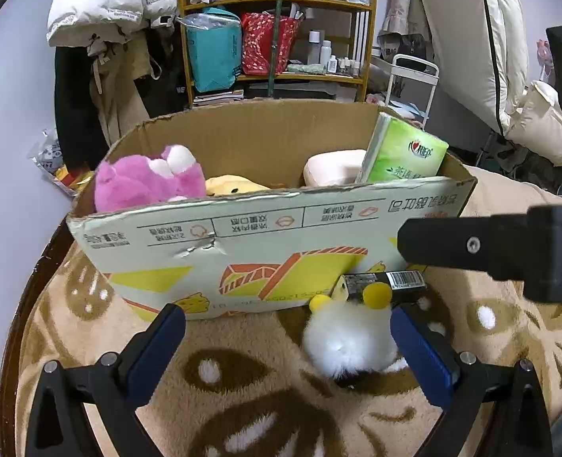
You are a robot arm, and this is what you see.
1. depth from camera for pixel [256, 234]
Depth: 0.113 meters.
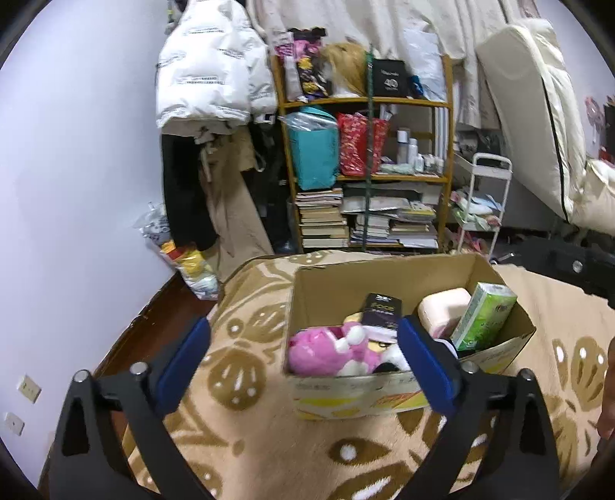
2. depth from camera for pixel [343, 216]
Depth: 1.032 meters.
